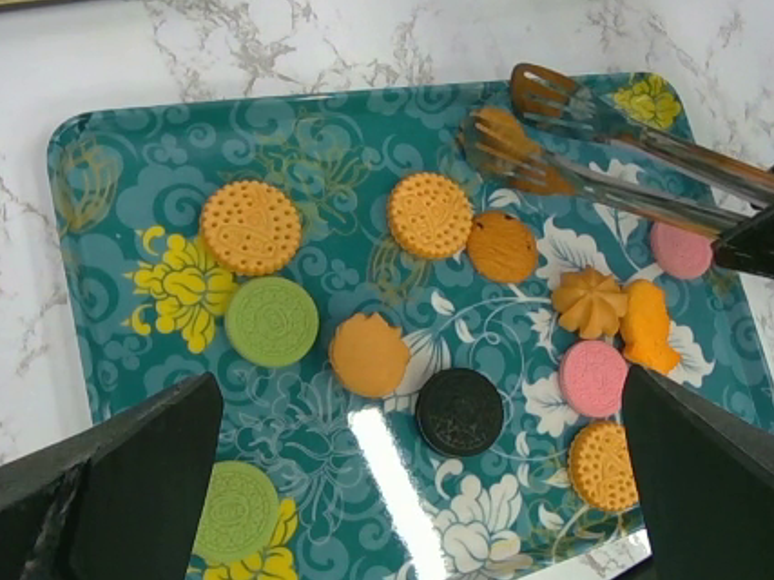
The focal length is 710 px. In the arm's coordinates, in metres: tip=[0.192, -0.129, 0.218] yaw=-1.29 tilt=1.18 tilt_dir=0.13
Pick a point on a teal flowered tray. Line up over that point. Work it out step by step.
Teal flowered tray: at (392, 531)
Spot straight below the gripper: (277, 452)
Error right in the picture ≈ 0.058 m
Error up in the picture ≈ -0.037 m
Picture right, in the arm's axes = (cos(yaw), sin(yaw)) = (cos(-1.29), sin(-1.29)) = (0.277, -0.961)
Picture up, in the arm's axes = (-sin(yaw), cos(yaw)) = (0.961, 0.277)
Move = error right · picture right + error up · picture up = 0.058 · (0.277, -0.961) + (-0.037) · (0.961, 0.277) = (-0.019, -0.066) m
Goal = tip + move = (0.192, -0.129) + (-0.019, -0.066) = (0.173, -0.195) m
Length of the move = √((-0.019)² + (-0.066)²) = 0.069 m
Lined up to begin with (within 0.02 m)? 0.069 ≥ 0.02, so no
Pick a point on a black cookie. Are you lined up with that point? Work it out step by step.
Black cookie: at (457, 406)
Spot straight below the gripper: (277, 452)
Error right in the picture ≈ 0.087 m
Error up in the picture ≈ 0.024 m
Picture right, in the arm's axes = (cos(yaw), sin(yaw)) = (cos(-1.29), sin(-1.29)) = (0.277, -0.961)
Picture up, in the arm's axes = (-sin(yaw), cos(yaw)) = (0.961, 0.277)
Move = error right · picture right + error up · picture up = 0.087 · (0.277, -0.961) + 0.024 · (0.961, 0.277) = (0.047, -0.077) m
Goal = tip + move = (0.192, -0.129) + (0.047, -0.077) = (0.239, -0.206) m
Length of the move = √(0.047² + (-0.077)²) = 0.090 m
Lined up (within 0.02 m)? 0.090 ≥ 0.02, so no
